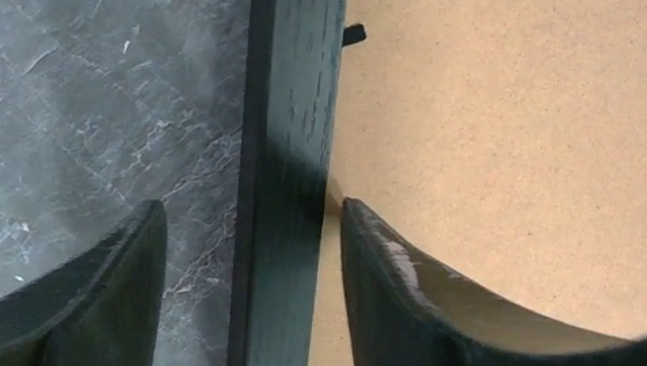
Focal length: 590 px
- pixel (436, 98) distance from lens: 16 cm
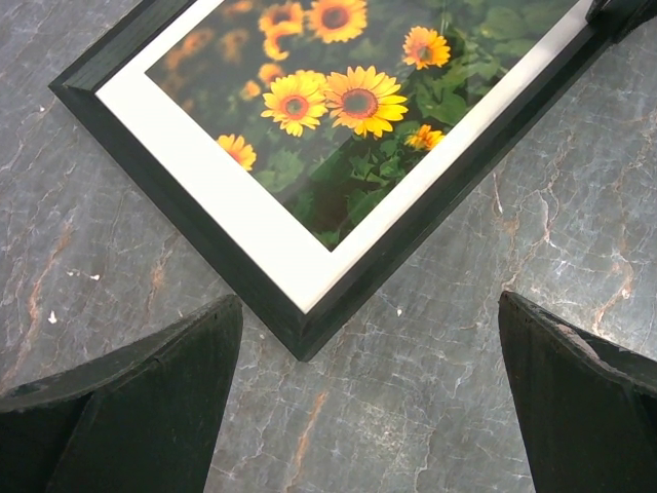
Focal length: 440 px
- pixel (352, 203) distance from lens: 35 cm
